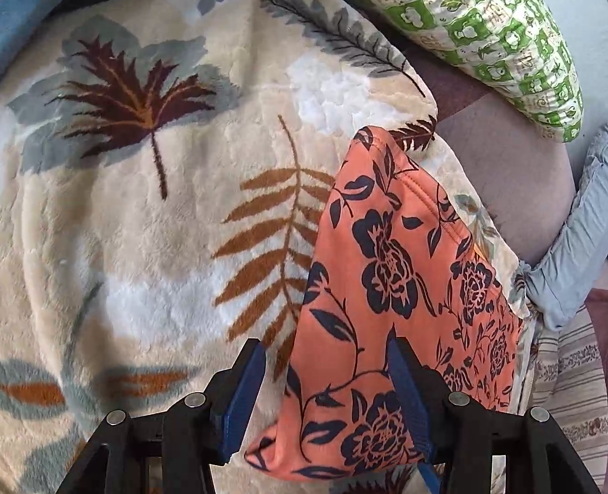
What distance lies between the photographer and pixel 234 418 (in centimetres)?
7.3

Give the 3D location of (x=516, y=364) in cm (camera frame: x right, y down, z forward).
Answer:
(41.7, 22.6, 42.3)

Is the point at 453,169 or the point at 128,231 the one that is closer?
the point at 128,231

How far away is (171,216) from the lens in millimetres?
144

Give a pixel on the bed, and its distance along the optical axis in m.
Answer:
(144, 262), 0.132 m

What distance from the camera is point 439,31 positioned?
22.9cm

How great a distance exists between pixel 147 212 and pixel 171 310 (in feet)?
0.173

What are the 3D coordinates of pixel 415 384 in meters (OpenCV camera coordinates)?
(0.034, 0.043, 0.078)

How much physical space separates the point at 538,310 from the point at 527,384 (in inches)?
7.59

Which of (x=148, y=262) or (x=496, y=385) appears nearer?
(x=148, y=262)

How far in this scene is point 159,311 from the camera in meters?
0.133

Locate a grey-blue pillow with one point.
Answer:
[592, 231]

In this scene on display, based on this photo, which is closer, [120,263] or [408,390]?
[408,390]

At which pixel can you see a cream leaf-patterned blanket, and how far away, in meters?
(136, 231), 0.133 meters

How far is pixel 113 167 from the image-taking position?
0.130 m

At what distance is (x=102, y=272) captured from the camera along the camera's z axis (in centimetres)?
12.0

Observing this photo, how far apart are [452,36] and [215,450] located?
385 millimetres

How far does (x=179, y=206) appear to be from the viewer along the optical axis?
14.7 cm

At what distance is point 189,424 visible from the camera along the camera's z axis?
6.2 cm

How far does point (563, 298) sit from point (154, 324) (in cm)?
81.3
